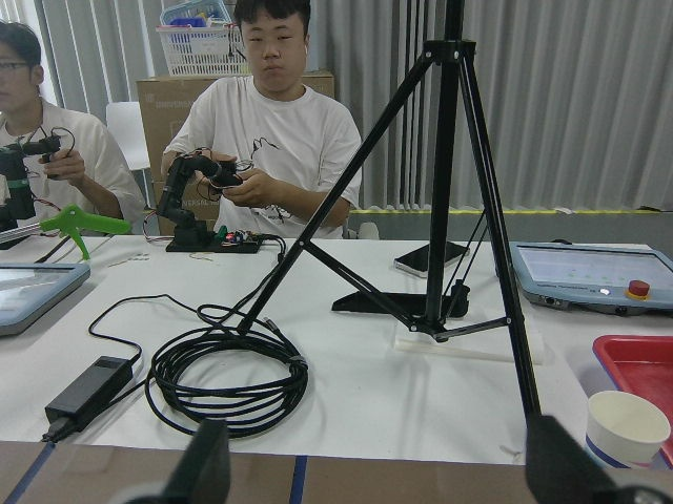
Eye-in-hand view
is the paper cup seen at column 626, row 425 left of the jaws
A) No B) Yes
A
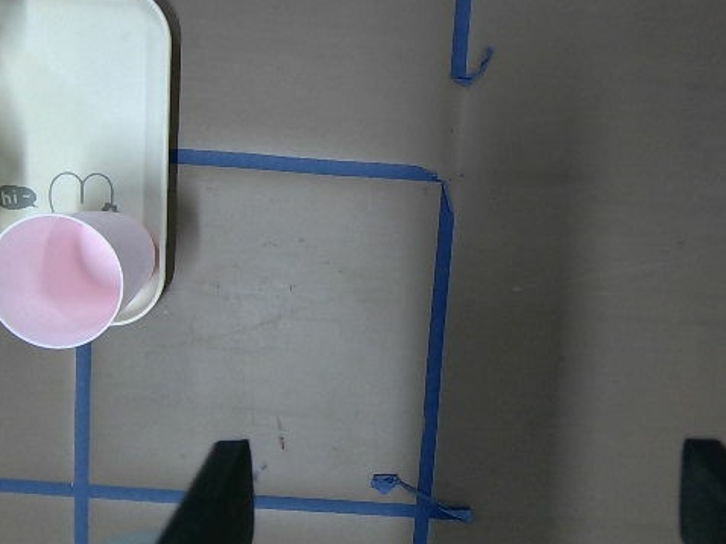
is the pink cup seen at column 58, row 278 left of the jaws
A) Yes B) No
A
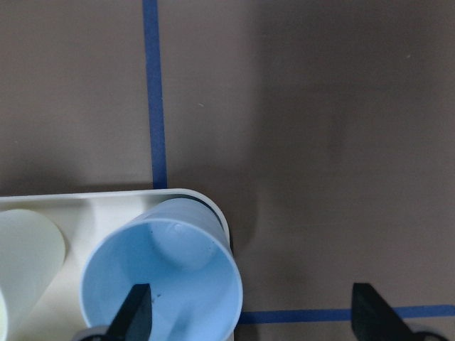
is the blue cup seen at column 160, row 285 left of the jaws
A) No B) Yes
B
